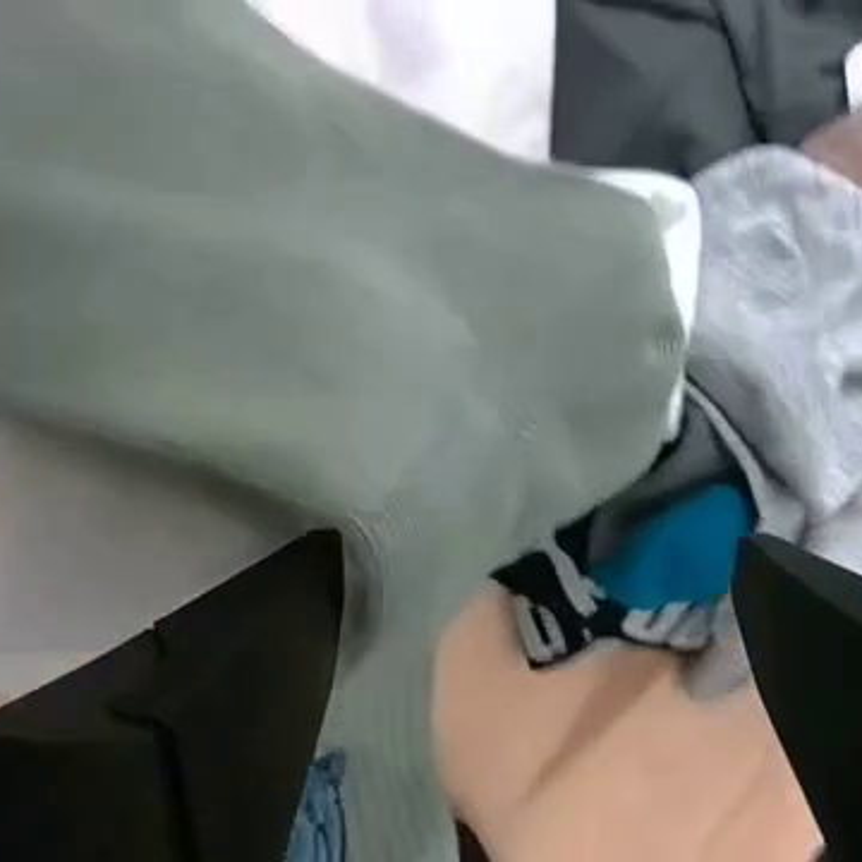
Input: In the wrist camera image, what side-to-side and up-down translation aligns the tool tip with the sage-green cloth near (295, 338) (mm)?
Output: 42 millimetres left and 23 millimetres up, roughly.
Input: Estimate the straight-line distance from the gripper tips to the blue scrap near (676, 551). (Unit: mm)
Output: 88 millimetres from the fingertips.
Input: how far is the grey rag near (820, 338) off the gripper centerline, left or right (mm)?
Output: I'd say 80 millimetres right.
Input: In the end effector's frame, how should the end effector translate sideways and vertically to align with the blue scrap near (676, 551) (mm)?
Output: The gripper should go 41 millimetres right and 34 millimetres down.
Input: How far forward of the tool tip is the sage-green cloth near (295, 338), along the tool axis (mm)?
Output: That'd be 49 millimetres.
